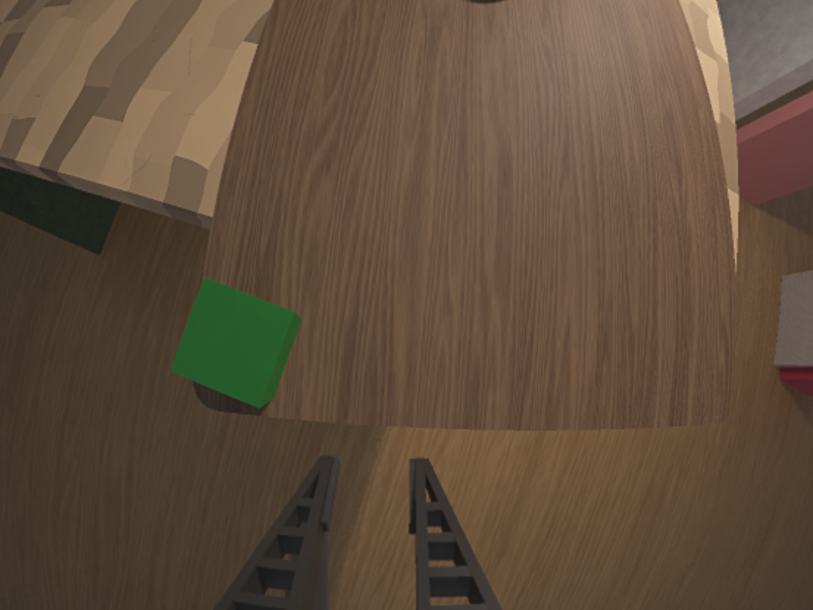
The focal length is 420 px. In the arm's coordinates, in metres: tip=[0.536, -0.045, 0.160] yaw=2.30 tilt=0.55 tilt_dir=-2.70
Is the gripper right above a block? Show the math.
Block: pixel (235, 343)
Going straight down, the gripper lands at: (356, 413)
Gap right in the image ~ -0.053 m
Gap up in the image ~ 0.034 m
Image right, in the arm's axes = (cos(yaw), sin(yaw)) = (cos(2.30), sin(2.30)) = (-0.666, 0.746)
Image up, in the arm's axes = (-sin(yaw), cos(yaw)) = (-0.746, -0.666)
Move = gap right * image right + gap up * image up = -0.053 * (-0.666, 0.746) + 0.034 * (-0.746, -0.666) = (0.010, -0.062) m
Goal = tip + move = (0.536, -0.045) + (0.010, -0.062) = (0.546, -0.107) m
Length of the move = sqrt(0.010**2 + (-0.062)**2) = 0.063 m
Lined up (within 0.02 m)? 0.063 >= 0.02, so no
